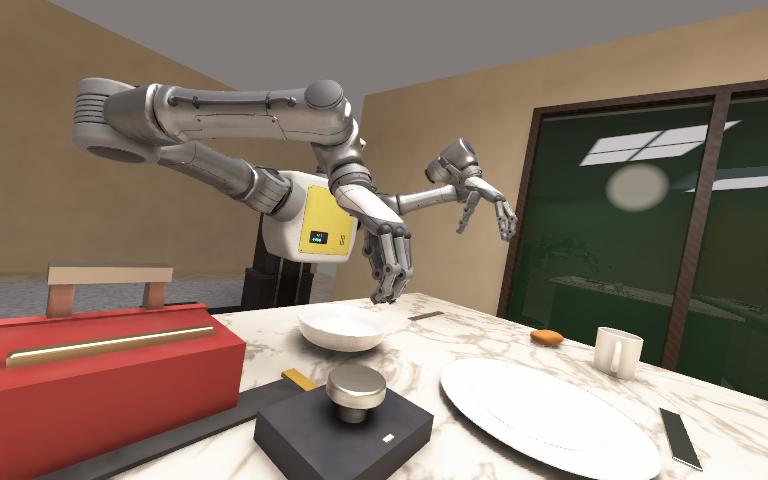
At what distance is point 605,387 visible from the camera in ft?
1.887

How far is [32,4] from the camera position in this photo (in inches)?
117.50

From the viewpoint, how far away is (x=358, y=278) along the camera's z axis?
11.425 ft

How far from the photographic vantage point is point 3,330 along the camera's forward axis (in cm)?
27.3

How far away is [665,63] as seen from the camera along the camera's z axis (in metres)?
1.933

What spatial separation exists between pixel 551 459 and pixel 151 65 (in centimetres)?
526.6

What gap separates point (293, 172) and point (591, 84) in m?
2.415

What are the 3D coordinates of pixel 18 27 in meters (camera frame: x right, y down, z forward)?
(-3.648, -2.121, 2.941)

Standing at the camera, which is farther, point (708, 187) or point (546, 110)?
point (546, 110)

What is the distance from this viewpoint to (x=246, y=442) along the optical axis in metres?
0.292

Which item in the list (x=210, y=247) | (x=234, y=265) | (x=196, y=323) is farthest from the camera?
(x=234, y=265)

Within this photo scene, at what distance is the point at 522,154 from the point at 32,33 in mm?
4976

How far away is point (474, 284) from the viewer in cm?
260.8

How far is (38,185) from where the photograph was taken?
319.0 cm

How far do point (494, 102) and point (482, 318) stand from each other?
2.325 meters

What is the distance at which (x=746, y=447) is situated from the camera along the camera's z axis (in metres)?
0.441

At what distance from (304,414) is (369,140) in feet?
11.589

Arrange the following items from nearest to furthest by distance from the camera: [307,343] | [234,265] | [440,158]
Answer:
[307,343] < [440,158] < [234,265]

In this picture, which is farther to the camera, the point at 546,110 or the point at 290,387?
the point at 546,110

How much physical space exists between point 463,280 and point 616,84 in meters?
1.833

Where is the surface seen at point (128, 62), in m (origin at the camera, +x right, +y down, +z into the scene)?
(-3.110, -2.161, 3.587)

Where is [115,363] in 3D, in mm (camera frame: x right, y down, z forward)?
(-229, 105, 251)
